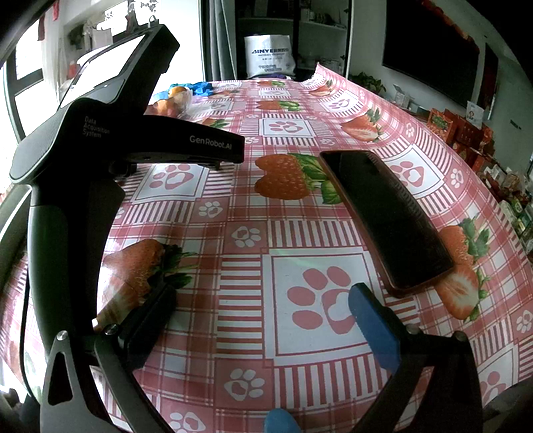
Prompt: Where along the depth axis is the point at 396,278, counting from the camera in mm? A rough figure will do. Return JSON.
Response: {"value_mm": 107}

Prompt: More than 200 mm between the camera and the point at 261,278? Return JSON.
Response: {"value": false}

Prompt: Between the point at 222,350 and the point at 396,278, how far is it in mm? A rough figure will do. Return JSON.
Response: {"value_mm": 112}

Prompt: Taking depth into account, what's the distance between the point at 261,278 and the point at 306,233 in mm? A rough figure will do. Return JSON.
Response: {"value_mm": 47}

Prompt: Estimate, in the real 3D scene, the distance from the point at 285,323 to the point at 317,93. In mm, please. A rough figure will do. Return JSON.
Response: {"value_mm": 517}

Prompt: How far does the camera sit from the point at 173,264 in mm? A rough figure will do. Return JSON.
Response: {"value_mm": 126}

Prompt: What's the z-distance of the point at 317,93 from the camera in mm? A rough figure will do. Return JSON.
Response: {"value_mm": 419}

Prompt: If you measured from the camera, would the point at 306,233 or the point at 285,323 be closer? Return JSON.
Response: {"value": "point at 285,323"}

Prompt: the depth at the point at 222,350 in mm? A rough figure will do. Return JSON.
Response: {"value_mm": 92}

